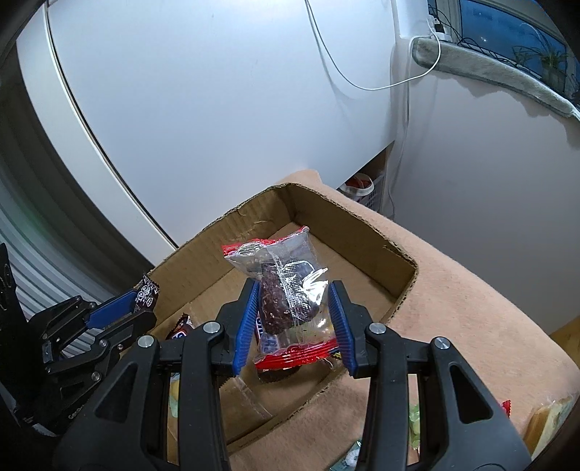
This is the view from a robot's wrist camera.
[INFO] viewer distance to the surface at (163, 200): 24 cm
[INFO] the surface at (315, 406) z distance from camera: 14 cm
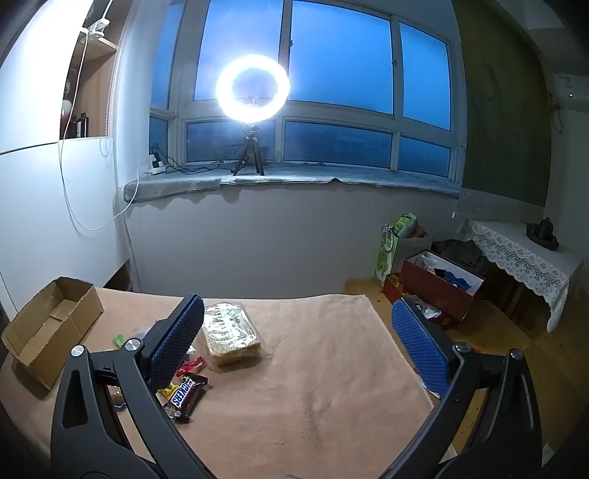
[INFO] viewer distance to the surface at (405, 101): 142 cm
[INFO] the surface at (307, 285) z distance from camera: 96 cm
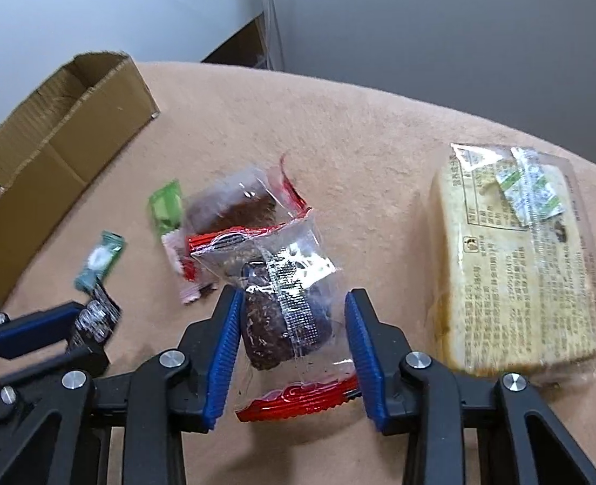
[INFO] viewer distance to the surface at (495, 297): 11 cm
[INFO] the surface at (394, 444) z distance from camera: 12 cm
